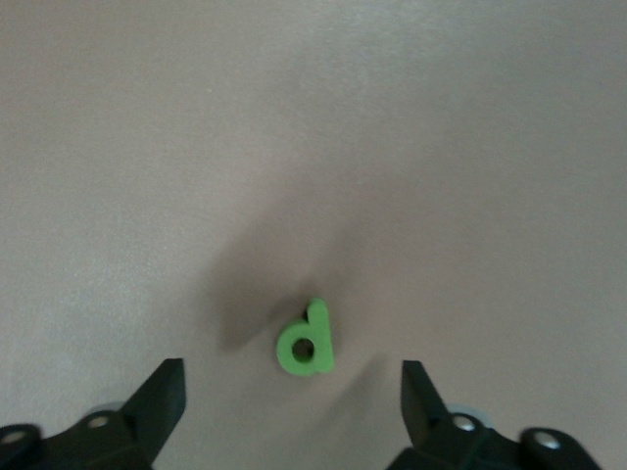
Input: How far in front of the tool tip does the small green letter at (306, 341) sit along the gripper's pointing direction, ignoring sideways offset? (in cm) A rough figure will do.
Output: 1 centimeter
Input: Sighting down the gripper, is the small green letter at (306, 341) within 3 centimeters of that line?
(1) No
(2) Yes
Output: (2) Yes
